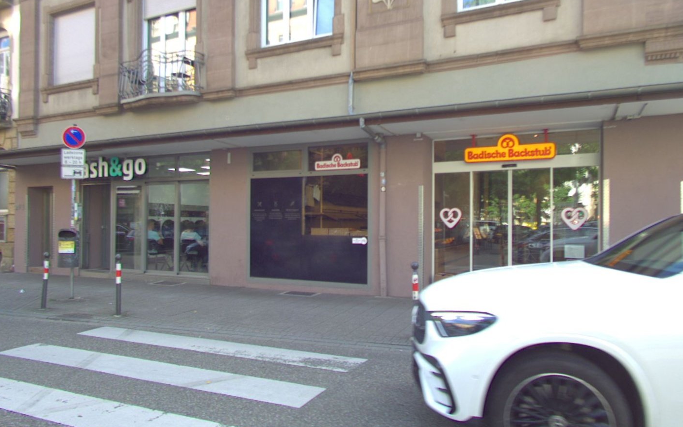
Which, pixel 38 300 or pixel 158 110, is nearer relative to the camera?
pixel 38 300

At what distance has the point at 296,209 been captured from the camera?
9852mm

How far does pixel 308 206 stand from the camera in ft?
32.4

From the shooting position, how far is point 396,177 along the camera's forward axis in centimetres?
898

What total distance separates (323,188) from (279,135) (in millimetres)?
2007

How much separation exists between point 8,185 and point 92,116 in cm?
397

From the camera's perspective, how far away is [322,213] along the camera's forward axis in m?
10.3

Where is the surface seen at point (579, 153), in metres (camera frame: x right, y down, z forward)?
(4.01, -0.98, 8.27)

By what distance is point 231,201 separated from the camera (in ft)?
34.5

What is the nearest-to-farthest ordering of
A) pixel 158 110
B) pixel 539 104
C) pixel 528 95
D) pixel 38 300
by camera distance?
pixel 539 104 < pixel 528 95 < pixel 38 300 < pixel 158 110

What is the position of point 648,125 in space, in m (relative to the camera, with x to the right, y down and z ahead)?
(4.59, -1.28, 7.36)

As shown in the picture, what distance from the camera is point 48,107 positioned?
1340cm

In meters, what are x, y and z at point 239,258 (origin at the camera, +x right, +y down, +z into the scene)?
(-2.21, 0.94, 10.38)

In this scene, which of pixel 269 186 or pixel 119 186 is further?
pixel 119 186

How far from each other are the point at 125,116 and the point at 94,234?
332 centimetres

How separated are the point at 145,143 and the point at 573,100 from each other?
8.12m

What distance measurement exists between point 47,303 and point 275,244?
423 cm

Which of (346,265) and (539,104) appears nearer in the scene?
(539,104)

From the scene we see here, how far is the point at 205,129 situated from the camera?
30.5ft

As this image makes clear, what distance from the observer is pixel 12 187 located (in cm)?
1392

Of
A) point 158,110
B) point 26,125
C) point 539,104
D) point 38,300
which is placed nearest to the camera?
point 539,104

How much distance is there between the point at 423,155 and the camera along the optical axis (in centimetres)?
877

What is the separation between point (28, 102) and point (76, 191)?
3204mm
